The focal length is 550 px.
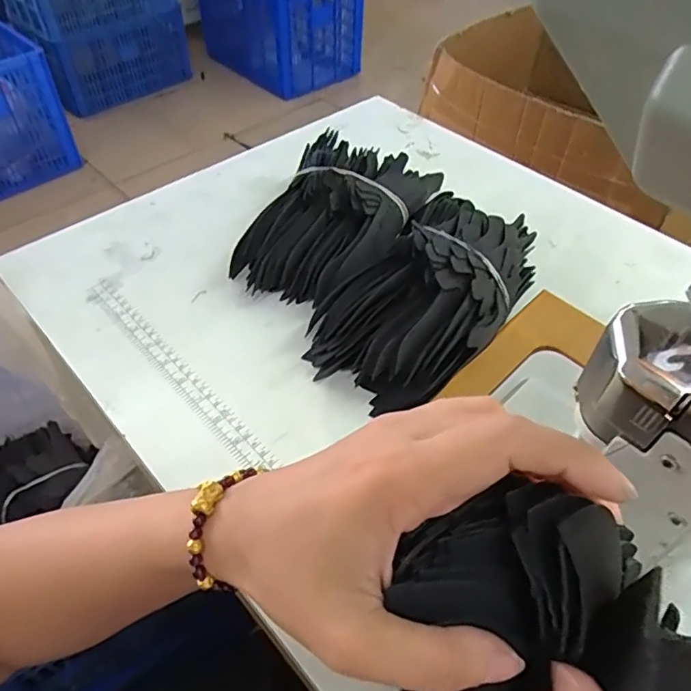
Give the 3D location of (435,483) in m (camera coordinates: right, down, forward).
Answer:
(0.026, 0.040, 0.159)

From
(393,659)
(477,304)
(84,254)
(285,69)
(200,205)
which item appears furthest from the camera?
(285,69)

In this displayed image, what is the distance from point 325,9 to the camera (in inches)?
88.97

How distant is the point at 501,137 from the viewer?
1.145m

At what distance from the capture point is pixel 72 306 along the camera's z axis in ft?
1.598

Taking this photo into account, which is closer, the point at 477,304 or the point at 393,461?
the point at 393,461

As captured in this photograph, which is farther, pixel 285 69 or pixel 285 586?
pixel 285 69

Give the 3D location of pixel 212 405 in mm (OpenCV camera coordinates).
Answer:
(-104, 47, 427)

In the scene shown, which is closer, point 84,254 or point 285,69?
point 84,254

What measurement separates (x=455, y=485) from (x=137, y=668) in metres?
0.755

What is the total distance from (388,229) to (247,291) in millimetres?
139

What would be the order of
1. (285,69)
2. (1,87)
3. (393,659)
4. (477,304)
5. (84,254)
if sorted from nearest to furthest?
(393,659) < (477,304) < (84,254) < (1,87) < (285,69)

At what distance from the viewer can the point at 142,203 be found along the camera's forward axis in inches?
23.57

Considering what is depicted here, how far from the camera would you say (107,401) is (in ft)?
1.407

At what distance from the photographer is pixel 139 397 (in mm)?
433

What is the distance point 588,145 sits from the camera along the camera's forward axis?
1050 mm

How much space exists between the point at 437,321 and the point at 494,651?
0.261 meters

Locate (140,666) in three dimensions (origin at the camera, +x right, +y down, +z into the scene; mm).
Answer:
(-273, 428, 730)

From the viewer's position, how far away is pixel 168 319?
485 millimetres

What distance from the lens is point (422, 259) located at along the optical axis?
16.39 inches

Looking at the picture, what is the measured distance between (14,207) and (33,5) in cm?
80.8

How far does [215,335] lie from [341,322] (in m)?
0.116

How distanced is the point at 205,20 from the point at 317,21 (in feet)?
1.748
